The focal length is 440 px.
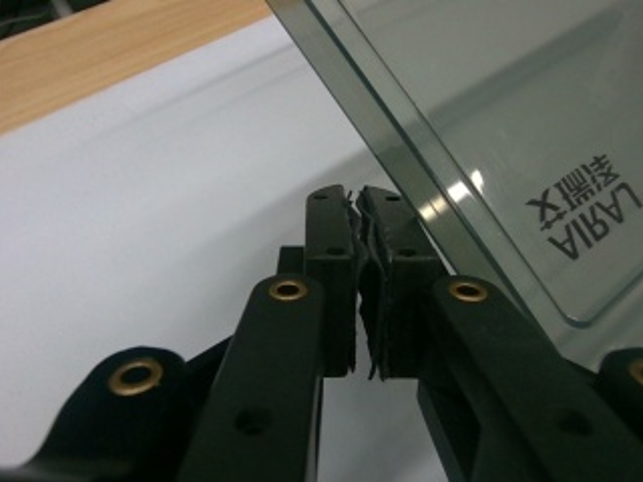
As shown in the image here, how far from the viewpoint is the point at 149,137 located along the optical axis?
0.158m

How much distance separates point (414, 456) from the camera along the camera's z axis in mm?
101

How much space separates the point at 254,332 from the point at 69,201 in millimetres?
109

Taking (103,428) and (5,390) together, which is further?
(5,390)

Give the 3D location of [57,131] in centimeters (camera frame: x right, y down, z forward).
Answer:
(-9.8, -4.0, 16.0)

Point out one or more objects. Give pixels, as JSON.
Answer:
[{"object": "lid", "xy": [521, 111]}]

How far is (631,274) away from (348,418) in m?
0.082

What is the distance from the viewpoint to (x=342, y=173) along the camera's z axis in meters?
0.145

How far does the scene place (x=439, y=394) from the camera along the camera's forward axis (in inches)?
2.98

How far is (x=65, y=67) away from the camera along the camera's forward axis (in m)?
0.211

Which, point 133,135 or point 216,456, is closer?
point 216,456

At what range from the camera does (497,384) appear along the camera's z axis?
56 mm

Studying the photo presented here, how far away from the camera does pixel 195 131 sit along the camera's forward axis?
0.522ft

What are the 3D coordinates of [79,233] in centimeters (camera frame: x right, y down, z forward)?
(-7.6, -0.2, 13.6)

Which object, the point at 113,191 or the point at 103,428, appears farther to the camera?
the point at 113,191

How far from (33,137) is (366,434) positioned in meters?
0.154

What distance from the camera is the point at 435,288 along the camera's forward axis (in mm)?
77

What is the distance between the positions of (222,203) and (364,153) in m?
0.052
